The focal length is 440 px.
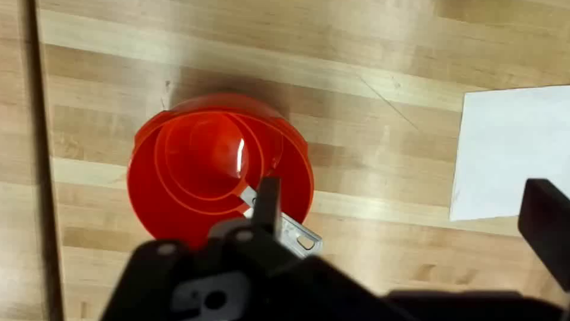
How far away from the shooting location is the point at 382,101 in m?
0.382

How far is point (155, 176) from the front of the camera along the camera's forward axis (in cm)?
35.1

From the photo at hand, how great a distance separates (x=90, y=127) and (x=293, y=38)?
19.1 cm

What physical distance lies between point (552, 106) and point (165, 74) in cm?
34.5

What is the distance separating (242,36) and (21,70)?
0.177 m

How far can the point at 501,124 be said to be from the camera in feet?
1.289

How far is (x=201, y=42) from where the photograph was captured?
14.02 inches

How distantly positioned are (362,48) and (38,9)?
0.249 metres

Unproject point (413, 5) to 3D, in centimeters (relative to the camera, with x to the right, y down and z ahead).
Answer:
(10.2, -12.4, 34.0)

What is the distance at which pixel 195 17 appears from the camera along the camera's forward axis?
0.346 meters

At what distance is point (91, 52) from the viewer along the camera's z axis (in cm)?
36.0

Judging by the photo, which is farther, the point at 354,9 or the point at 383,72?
the point at 383,72

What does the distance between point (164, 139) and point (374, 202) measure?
0.694ft

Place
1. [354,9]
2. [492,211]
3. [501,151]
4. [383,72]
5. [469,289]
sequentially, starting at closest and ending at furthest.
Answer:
[354,9] → [383,72] → [501,151] → [492,211] → [469,289]

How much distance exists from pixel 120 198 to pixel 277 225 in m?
0.337

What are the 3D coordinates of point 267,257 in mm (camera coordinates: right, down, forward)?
(-4, 23, 106)

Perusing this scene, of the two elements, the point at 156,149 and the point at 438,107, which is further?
the point at 438,107

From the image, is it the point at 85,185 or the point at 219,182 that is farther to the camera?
the point at 85,185

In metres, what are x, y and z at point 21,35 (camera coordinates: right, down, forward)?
(-0.201, -0.096, 0.354)

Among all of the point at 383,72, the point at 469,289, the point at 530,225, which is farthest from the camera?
the point at 469,289

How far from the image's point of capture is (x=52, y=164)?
0.411m

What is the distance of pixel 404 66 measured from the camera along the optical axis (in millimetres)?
366

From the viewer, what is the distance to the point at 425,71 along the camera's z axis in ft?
1.208
